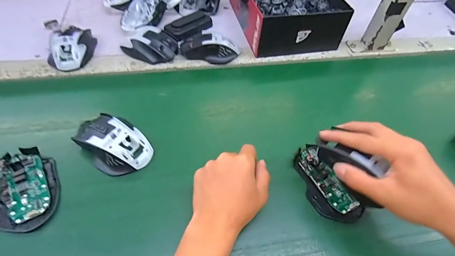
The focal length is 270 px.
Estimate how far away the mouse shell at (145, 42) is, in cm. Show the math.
Edges: (119, 45), (178, 45)
Actual size: about 11.5 cm
Size in pixels = 178 - 119 = 59 px
Depth = focal length * actual size / size in pixels = 270 * 11.5 / 59 = 52.6 cm
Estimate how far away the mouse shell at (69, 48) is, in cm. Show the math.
Edges: (49, 44), (96, 44)
Actual size: about 9.1 cm
Size in pixels = 96 - 49 = 47 px
Depth = focal length * actual size / size in pixels = 270 * 9.1 / 47 = 52.3 cm
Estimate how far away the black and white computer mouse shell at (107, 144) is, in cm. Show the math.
Edges: (91, 119), (137, 170)
Actual size: about 9.8 cm
Size in pixels = sqrt((137 - 91)^2 + (170 - 119)^2) = 69 px
Depth = focal length * actual size / size in pixels = 270 * 9.8 / 69 = 38.3 cm
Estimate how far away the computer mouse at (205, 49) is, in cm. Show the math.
Edges: (181, 42), (239, 54)
Actual size: about 11.8 cm
Size in pixels = sqrt((239 - 181)^2 + (54 - 42)^2) = 59 px
Depth = focal length * actual size / size in pixels = 270 * 11.8 / 59 = 54.0 cm
